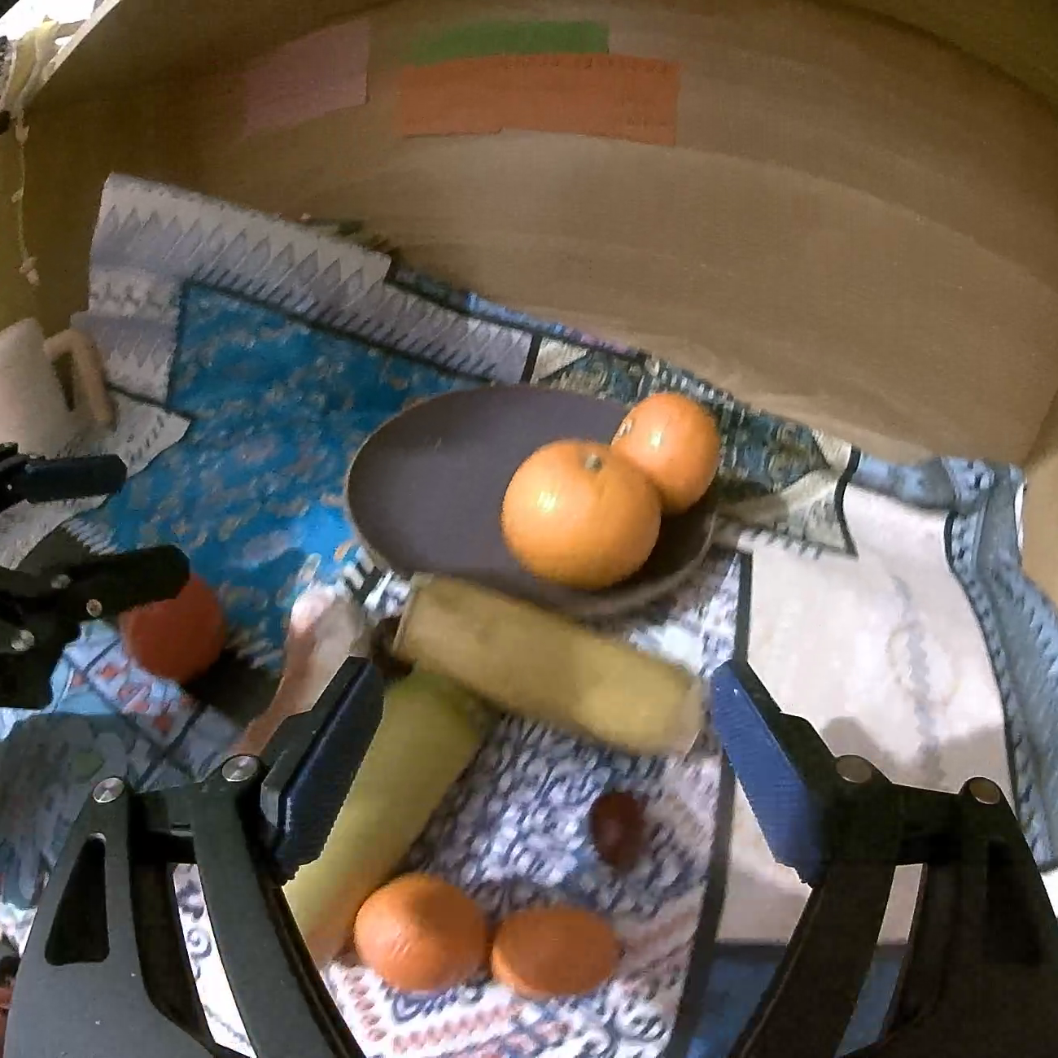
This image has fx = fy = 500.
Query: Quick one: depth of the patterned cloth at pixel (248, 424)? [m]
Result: 0.316 meters
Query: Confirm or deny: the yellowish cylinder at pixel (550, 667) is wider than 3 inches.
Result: no
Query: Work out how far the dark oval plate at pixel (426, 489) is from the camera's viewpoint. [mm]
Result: 271 millimeters
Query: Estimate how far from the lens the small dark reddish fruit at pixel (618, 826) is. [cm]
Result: 13.8 centimeters
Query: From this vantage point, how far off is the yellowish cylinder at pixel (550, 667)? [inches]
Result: 6.1 inches
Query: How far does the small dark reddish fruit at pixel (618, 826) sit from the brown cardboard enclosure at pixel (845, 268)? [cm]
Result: 33.0 centimeters
